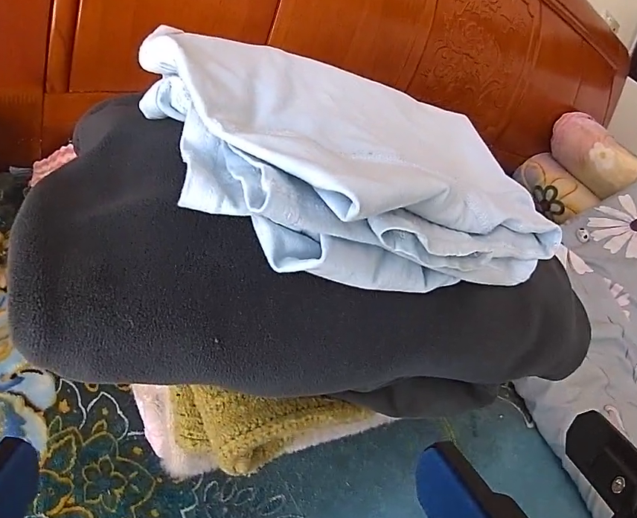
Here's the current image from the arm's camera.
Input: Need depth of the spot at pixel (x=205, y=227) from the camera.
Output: approx. 6.0 inches
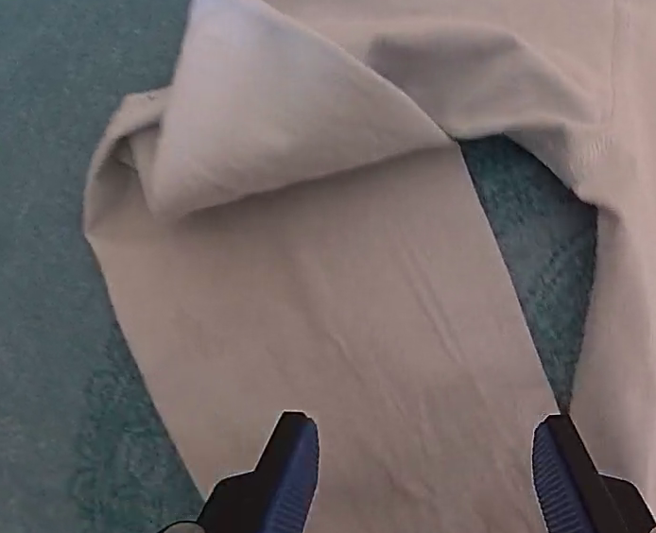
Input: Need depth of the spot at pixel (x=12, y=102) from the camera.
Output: approx. 6.2 inches
